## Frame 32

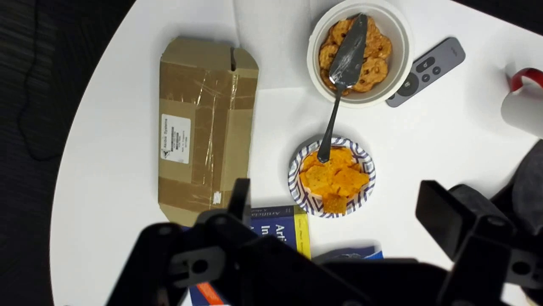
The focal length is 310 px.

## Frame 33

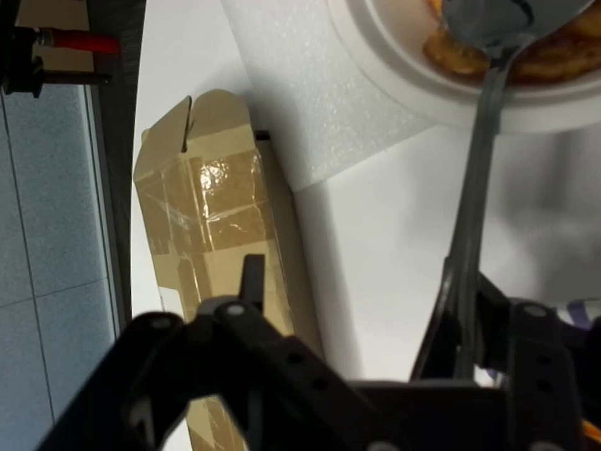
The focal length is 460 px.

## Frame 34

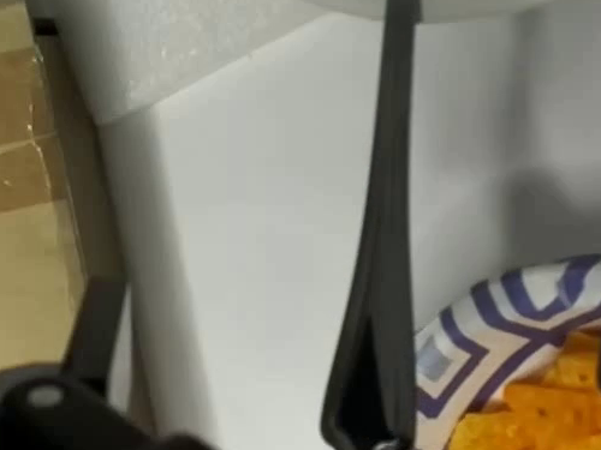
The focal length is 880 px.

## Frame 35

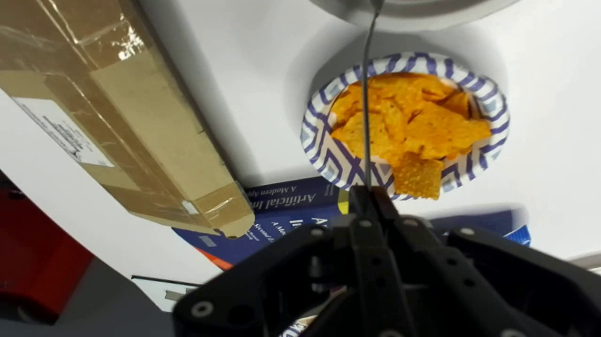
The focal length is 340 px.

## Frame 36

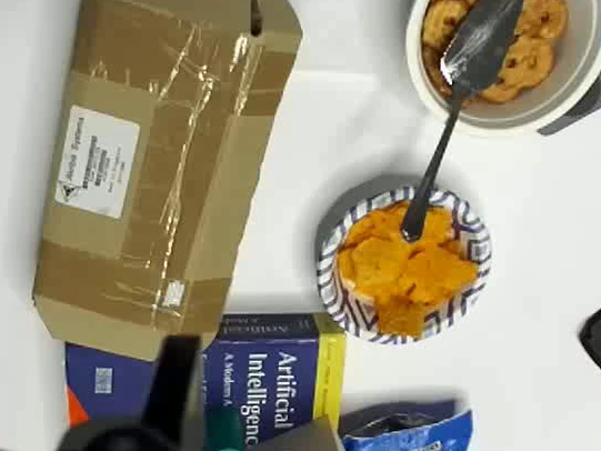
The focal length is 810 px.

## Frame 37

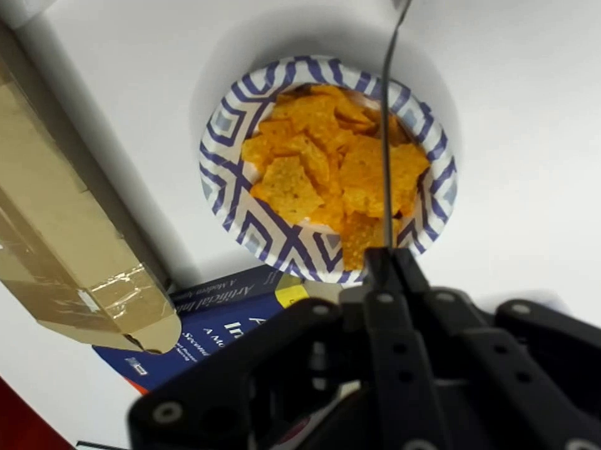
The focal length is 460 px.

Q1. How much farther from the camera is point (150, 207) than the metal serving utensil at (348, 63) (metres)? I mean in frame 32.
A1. Point (150, 207) sits 0.135 meters further back.

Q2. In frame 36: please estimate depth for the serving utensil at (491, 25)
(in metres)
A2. Somewhere near 0.608 meters.

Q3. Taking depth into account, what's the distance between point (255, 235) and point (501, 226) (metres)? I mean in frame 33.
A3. Around 0.116 meters.

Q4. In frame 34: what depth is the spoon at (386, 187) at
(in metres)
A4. Roughly 0.178 meters from the viewpoint.

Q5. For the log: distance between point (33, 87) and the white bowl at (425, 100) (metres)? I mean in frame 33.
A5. Around 0.531 meters, point to point.

